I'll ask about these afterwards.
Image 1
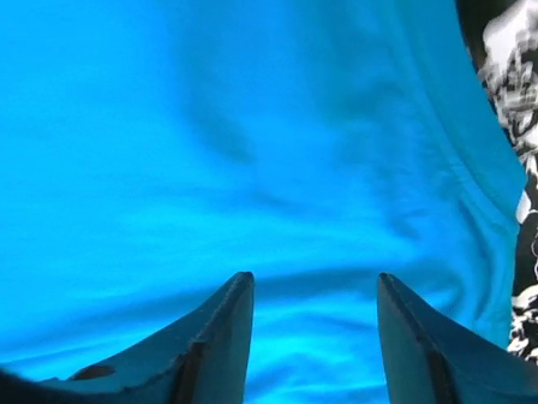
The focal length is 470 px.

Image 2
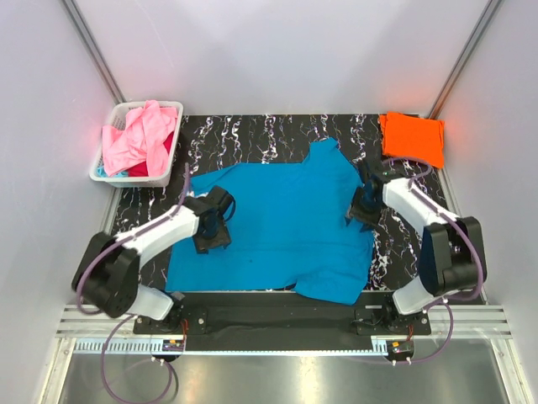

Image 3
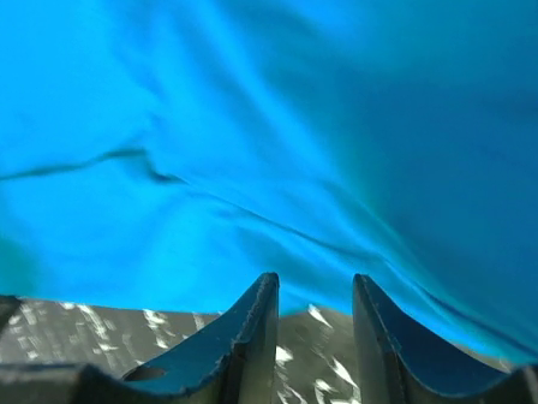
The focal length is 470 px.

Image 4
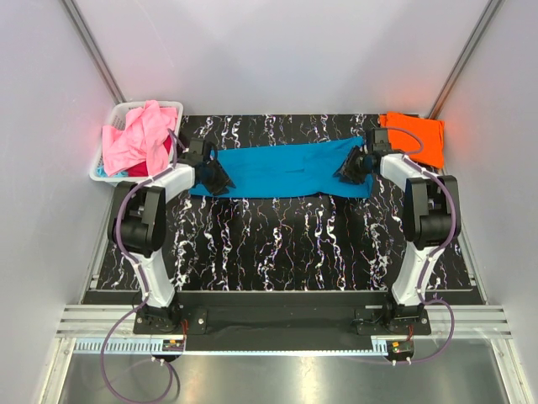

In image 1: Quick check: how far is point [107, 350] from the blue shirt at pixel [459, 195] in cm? 21.4 cm
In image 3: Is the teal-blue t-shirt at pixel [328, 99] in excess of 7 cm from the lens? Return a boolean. True
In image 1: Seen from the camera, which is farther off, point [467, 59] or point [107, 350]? Point [107, 350]
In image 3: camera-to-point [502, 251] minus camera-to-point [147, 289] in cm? -16.6 cm
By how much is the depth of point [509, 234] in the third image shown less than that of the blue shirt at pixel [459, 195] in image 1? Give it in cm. 3.0 cm
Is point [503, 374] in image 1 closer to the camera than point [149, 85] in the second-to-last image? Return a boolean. True
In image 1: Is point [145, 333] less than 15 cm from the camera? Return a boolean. False
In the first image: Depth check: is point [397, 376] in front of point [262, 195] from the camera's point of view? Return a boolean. True
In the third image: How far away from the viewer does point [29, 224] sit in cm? 38.7 cm
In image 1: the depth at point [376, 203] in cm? 18.0 cm
